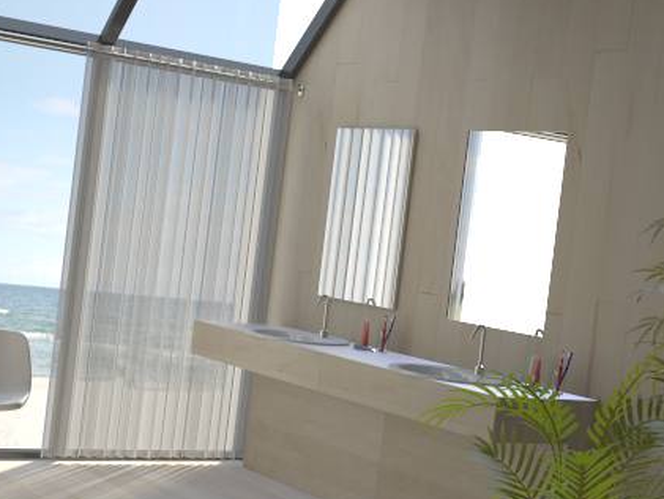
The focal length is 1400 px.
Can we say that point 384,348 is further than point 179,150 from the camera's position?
No

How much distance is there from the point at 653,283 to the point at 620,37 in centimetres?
103

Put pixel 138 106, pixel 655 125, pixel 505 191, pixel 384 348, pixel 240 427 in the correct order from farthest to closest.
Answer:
1. pixel 240 427
2. pixel 138 106
3. pixel 384 348
4. pixel 505 191
5. pixel 655 125

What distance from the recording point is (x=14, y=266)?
669 inches

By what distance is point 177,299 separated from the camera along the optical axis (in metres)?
7.26

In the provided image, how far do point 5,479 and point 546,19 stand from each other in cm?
321

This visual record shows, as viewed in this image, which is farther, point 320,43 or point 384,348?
point 320,43

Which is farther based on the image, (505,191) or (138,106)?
(138,106)

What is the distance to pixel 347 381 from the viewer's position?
6078 mm

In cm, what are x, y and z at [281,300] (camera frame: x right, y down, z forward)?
(-27, 28, 758)

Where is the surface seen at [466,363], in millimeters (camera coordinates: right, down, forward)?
(601, 513, 6255)

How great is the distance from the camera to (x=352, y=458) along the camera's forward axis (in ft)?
21.9

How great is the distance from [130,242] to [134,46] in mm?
1008

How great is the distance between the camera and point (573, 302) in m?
5.73

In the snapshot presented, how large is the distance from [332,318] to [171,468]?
45.0 inches

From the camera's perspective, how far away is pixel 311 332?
7.31 m

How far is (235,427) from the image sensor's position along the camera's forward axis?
296 inches

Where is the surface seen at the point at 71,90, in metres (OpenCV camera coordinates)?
(-3.18, -1.94, 17.10)

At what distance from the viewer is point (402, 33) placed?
271 inches

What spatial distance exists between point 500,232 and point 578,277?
535 mm

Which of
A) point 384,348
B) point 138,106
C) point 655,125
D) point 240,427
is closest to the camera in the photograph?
point 655,125

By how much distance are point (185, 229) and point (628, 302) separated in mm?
2640

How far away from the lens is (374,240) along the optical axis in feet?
22.6
